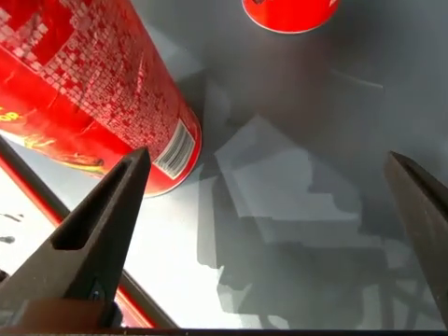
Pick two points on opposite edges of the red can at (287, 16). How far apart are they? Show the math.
True size ≈ 5.8 cm
Opposite edges: (250, 16), (329, 16)
Size in pixels = 329 − 250 = 79 px
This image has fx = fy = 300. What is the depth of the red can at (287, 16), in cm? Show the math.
Distance = focal length × true size / size in pixels = 300 × 5.8 / 79 = 22.0 cm
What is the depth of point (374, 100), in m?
0.208
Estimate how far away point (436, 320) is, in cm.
16.7
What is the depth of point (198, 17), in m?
0.237
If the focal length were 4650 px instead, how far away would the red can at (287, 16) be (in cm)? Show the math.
Distance = focal length × true size / size in pixels = 4650 × 5.8 / 79 = 341.4 cm
